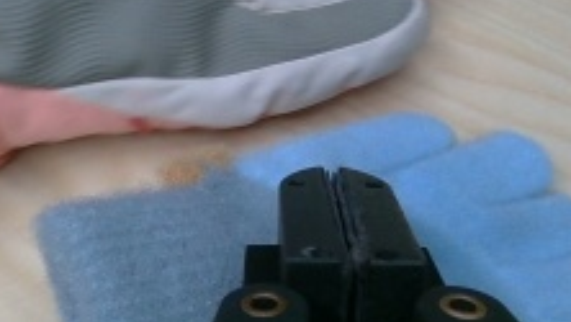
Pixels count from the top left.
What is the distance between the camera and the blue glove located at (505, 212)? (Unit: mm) I'd estimate 130 millimetres.
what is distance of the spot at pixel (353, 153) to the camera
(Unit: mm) I'd say 153 millimetres.
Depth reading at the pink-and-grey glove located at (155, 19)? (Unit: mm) 149 millimetres or so.
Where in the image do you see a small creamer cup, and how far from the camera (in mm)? I can't find the small creamer cup in this picture.
